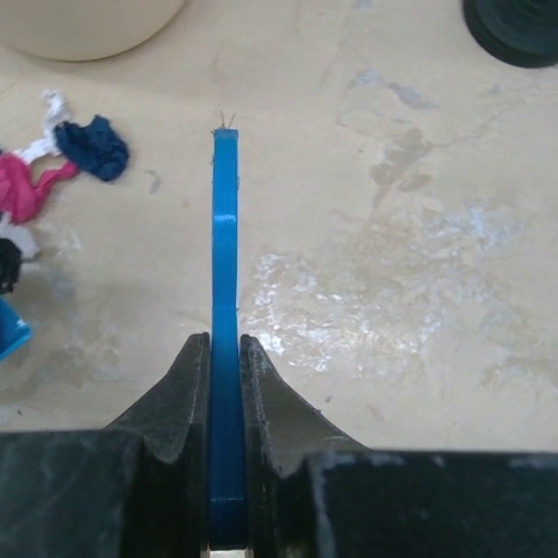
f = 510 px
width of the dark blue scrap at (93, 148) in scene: 3.9 cm.
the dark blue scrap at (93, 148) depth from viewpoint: 37.8 cm.
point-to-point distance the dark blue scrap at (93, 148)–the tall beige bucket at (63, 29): 11.2 cm.
